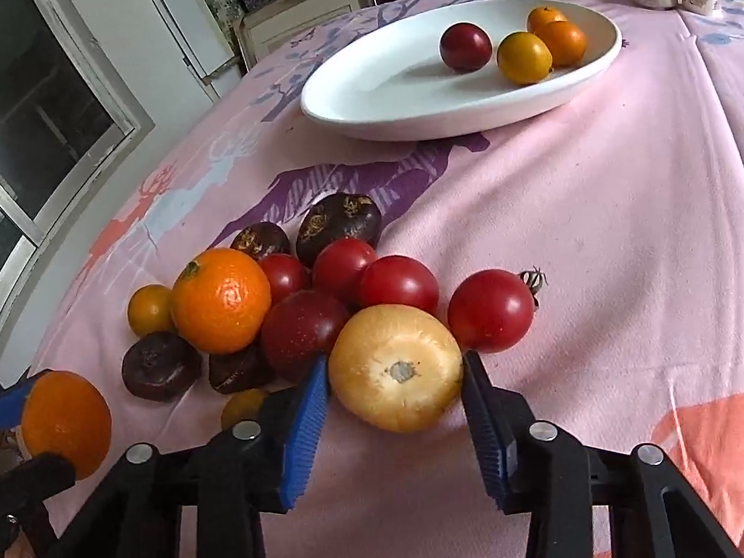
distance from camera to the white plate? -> 29.6 centimeters
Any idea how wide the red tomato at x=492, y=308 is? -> 3.0 centimeters
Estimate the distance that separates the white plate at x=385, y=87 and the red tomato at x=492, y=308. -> 24.8 centimeters
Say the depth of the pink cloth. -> 13.0 centimeters
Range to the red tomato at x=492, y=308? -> 11.9 centimeters
